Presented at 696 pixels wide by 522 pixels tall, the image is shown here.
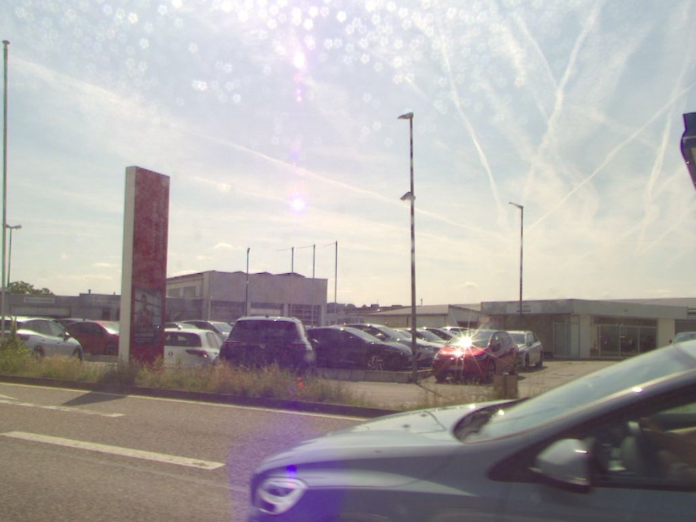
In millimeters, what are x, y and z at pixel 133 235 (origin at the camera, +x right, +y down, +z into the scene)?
(-4438, -505, 13358)

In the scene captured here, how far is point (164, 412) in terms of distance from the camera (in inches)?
363

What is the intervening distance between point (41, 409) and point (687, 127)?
42.2ft

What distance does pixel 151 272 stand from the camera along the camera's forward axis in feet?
45.1

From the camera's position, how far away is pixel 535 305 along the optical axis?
42.0 metres

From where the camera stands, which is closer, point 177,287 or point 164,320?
point 164,320

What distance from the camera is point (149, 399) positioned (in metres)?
10.4

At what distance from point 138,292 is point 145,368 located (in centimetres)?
211

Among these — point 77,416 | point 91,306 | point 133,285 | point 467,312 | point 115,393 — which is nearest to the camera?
point 77,416

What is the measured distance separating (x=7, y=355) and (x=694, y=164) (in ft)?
49.6

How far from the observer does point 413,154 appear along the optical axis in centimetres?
2172

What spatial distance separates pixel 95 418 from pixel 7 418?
111cm

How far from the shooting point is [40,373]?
40.9 feet

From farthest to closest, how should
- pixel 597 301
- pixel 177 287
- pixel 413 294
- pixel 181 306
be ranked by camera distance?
pixel 177 287 → pixel 181 306 → pixel 597 301 → pixel 413 294

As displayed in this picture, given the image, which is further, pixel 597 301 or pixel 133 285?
pixel 597 301

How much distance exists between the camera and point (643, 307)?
43.3m

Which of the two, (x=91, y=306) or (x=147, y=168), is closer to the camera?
(x=147, y=168)

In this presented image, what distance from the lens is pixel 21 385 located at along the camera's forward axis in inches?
470

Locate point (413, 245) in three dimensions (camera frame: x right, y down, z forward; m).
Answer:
(2.01, -0.47, 21.36)

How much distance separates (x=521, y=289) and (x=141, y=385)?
2889 centimetres

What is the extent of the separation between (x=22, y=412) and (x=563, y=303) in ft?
118

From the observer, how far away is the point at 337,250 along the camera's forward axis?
48204 millimetres

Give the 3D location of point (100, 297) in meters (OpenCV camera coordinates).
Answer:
(-23.70, 3.37, 61.29)
